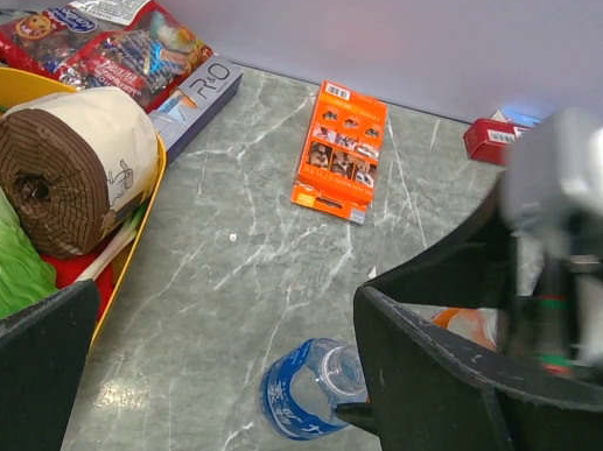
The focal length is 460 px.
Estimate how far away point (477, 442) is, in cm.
7.4
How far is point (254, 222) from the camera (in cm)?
54.6
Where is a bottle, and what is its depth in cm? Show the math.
Location: (317, 378)
Endpoints: (299, 347), (321, 436)
Size in the image = √((321 − 299)² + (436 − 347)²) = 92 px
True size ≈ 6.1 cm
Distance = focal length × true size ÷ size in the image = 460 × 6.1 ÷ 92 = 30.5 cm
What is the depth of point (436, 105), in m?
0.714
